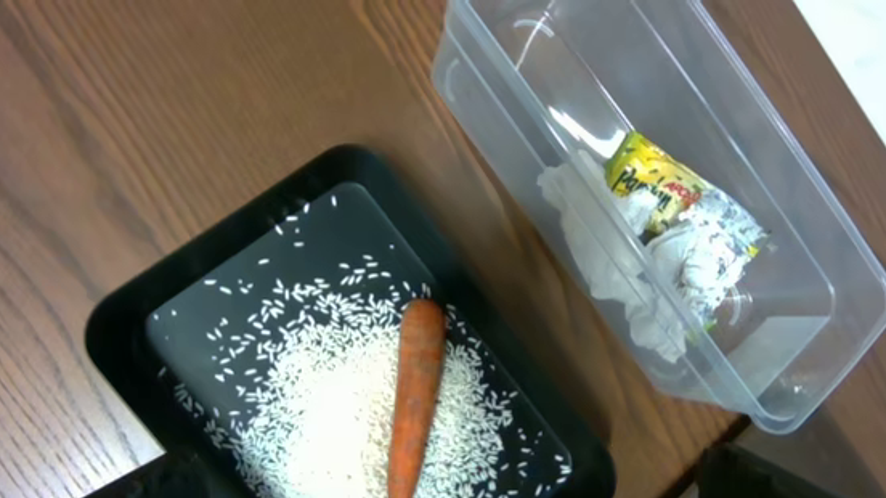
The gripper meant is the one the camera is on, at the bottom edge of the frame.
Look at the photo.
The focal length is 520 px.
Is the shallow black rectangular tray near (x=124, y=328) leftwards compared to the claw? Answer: yes
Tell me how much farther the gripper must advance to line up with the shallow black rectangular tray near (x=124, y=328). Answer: 7.0 in
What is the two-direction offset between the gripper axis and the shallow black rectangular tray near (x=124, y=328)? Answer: 7.1 in left and 2.9 in down
